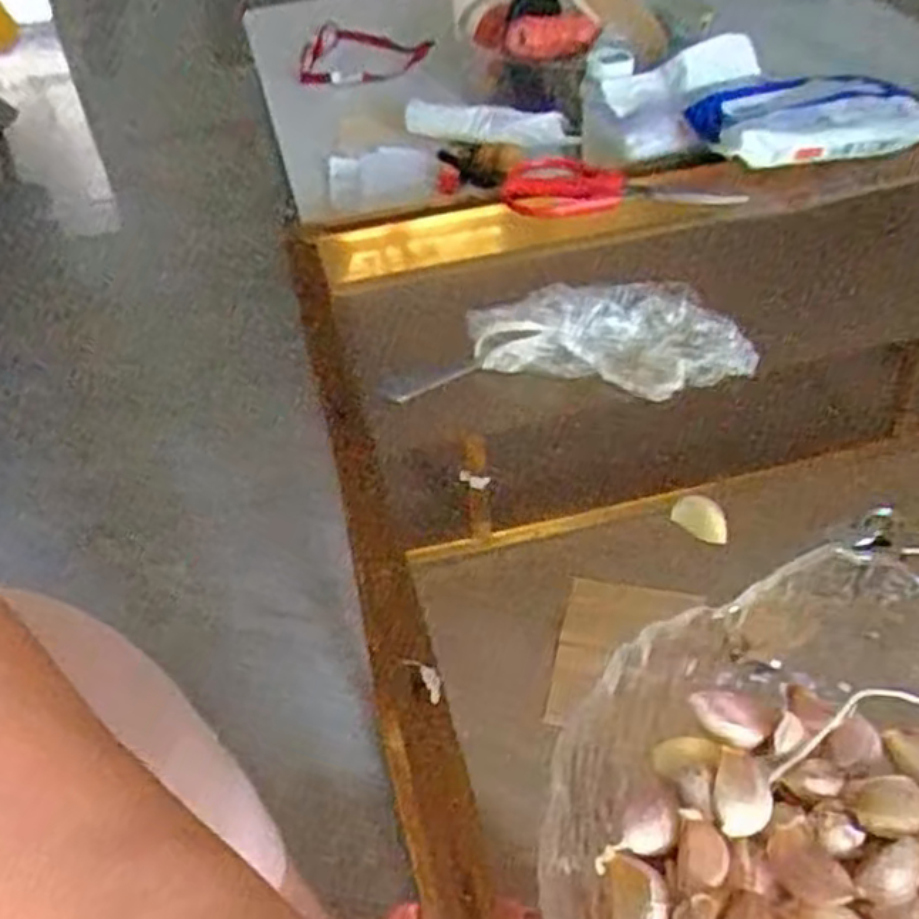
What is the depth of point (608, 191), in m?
0.689
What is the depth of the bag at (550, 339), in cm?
54.0
